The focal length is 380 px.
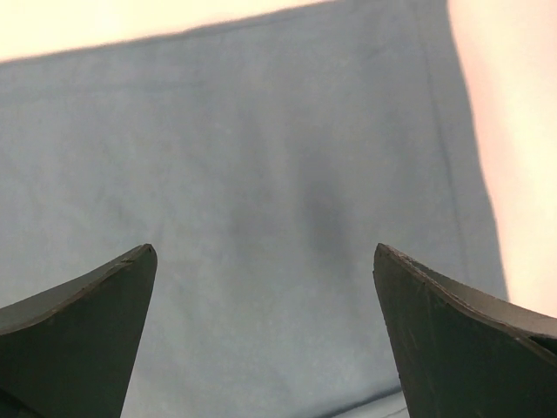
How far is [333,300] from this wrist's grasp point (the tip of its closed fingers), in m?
0.093

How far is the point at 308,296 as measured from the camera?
0.226 metres

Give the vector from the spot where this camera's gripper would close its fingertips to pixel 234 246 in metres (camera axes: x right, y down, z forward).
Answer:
(-0.021, 0.005, 0.079)

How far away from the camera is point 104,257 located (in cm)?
22.7

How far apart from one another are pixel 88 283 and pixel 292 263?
14.2cm

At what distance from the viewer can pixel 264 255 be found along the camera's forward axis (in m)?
0.228

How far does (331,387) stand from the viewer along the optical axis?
22.1 centimetres

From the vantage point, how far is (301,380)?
221 mm

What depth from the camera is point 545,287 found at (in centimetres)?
22.7

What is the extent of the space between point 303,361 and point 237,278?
0.206 ft

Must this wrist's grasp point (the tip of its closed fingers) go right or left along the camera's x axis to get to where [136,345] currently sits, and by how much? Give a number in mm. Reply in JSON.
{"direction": "left", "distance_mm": 43}

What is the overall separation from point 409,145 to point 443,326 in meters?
0.161

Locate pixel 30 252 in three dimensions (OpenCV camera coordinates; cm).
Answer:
(-15.4, 2.7, 22.7)

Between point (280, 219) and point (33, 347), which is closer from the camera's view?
point (33, 347)

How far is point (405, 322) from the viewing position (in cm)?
11.8

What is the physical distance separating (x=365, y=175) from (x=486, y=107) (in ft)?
0.286

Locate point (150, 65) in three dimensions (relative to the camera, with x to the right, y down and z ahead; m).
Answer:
(-0.082, -0.092, 0.237)

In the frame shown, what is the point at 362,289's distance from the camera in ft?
0.742

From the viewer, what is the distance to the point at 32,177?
23.1cm

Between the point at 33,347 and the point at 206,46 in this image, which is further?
the point at 206,46

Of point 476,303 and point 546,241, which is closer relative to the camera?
point 476,303

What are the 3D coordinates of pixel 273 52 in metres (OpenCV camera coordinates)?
(-0.003, -0.099, 0.238)

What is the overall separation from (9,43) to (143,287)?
0.703 feet

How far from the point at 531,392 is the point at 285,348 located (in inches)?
6.81

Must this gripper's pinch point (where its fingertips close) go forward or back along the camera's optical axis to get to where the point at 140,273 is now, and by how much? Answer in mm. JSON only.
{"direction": "back", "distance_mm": 20}
